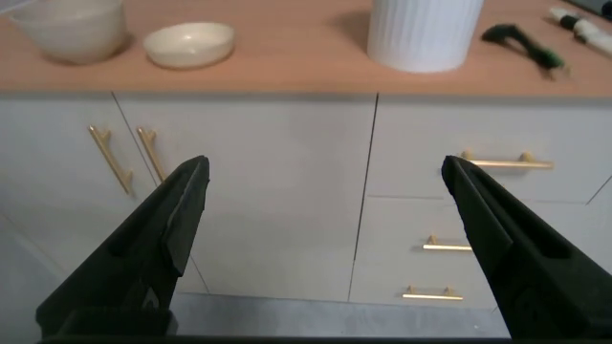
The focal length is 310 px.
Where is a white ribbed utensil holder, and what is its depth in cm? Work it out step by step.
Pixel: (422, 29)
Edges: (369, 36), (471, 36)
Apparent size = 471 - 369 = 102 px
Physical size ≈ 13.1 cm
Distance from the camera = focal length × physical size / apparent size = 310 × 13.1 / 102 = 39.8 cm
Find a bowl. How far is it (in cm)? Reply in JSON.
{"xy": [75, 28], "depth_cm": 40.1}
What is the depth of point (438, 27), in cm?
37.5
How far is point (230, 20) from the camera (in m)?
0.57
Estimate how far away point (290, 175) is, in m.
0.56
